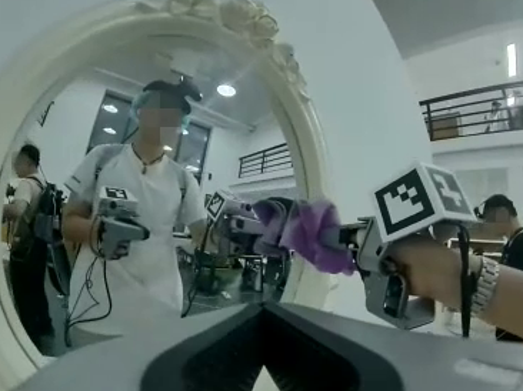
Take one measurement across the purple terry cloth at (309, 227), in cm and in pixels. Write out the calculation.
Real span ≈ 10.9 cm
Endpoints: (301, 203), (324, 271)
Span in the image = sqrt((324 - 301)^2 + (271 - 203)^2) = 72 px
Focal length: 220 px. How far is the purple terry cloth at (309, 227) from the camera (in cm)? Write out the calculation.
Depth = focal length * real span / span in the image = 220 * 10.9 / 72 = 33.3 cm
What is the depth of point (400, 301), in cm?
18.5
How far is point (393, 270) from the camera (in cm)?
20.0
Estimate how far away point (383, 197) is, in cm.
20.1
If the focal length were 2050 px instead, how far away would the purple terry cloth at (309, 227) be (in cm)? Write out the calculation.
Depth = focal length * real span / span in the image = 2050 * 10.9 / 72 = 310.3 cm
